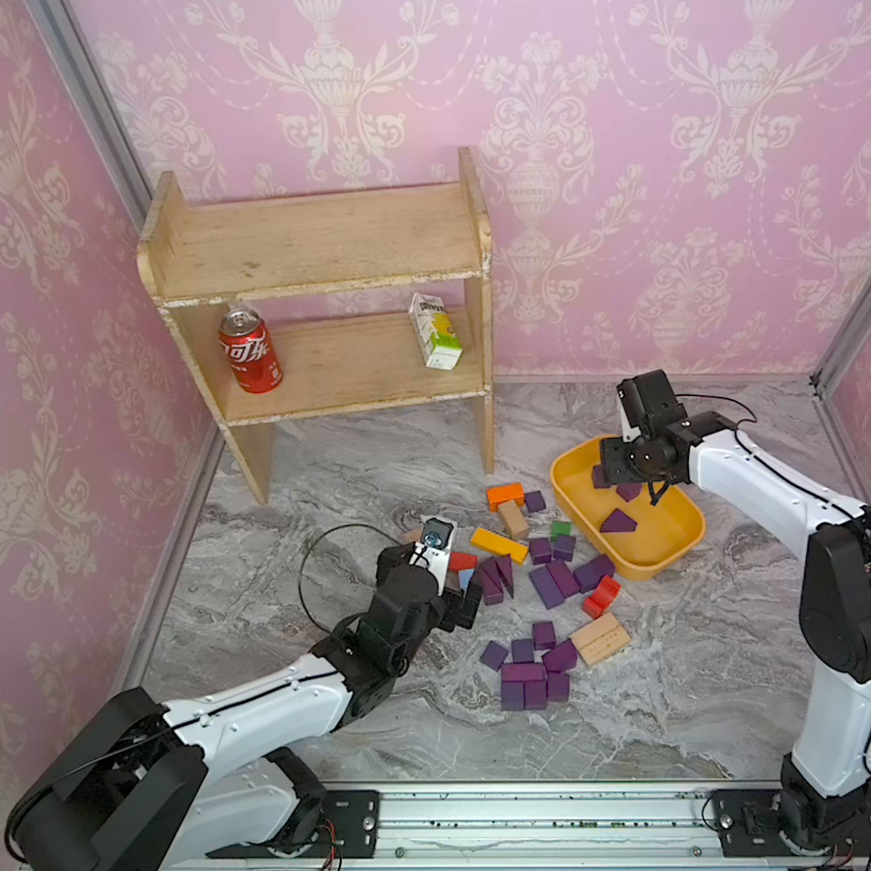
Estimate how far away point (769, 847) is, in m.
0.73
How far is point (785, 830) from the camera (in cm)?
72.6
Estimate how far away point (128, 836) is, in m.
0.41
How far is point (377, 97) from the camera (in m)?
0.85
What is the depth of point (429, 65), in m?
0.82
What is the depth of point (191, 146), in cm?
90.9
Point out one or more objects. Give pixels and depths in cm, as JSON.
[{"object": "tan wood brick upright", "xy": [517, 526], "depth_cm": 99.3}, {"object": "green white juice carton", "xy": [435, 330], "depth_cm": 92.4}, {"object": "red cola can on shelf", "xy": [245, 342], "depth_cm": 83.9}, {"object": "aluminium front rail frame", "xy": [446, 856], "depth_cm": 74.1}, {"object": "wooden two-tier shelf", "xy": [332, 365], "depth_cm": 95.9}, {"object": "purple brick cluster bottom", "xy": [534, 677], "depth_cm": 85.6}]
